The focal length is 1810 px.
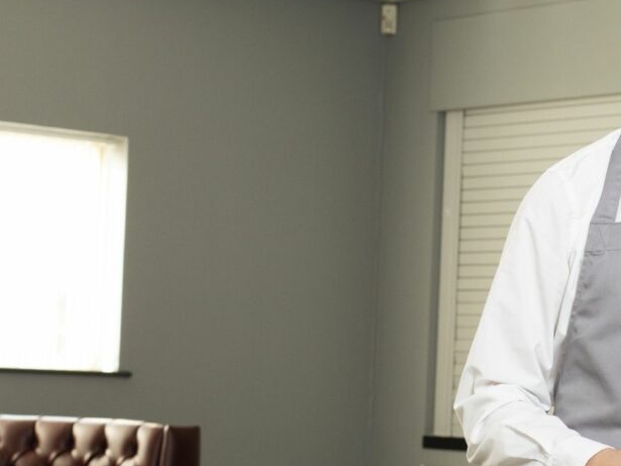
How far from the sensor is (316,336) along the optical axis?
8614mm

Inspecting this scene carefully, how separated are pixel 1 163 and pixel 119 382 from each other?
106cm

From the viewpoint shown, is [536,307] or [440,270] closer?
[536,307]

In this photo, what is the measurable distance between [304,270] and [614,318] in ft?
21.2

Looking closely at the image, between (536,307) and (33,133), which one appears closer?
(536,307)

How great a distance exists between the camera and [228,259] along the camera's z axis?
8334 millimetres

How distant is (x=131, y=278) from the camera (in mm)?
8023

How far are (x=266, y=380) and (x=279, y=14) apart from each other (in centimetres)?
171

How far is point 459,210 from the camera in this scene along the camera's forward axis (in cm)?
850

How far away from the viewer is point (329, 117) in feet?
28.6

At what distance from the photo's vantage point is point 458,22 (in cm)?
855

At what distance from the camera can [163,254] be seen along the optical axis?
8.13m

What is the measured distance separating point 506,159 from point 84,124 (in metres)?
1.90

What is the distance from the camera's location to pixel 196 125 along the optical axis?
8287 mm

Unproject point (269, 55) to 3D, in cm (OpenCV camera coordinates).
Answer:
(-19, -82, 855)

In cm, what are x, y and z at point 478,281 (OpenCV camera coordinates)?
(77, 22, 836)

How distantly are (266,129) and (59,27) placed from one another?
1096 mm

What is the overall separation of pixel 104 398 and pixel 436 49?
90.5 inches

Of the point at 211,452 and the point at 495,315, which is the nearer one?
the point at 495,315

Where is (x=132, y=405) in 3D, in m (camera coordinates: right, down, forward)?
(-0.77, 0.76, 7.98)

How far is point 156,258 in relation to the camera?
26.6 feet
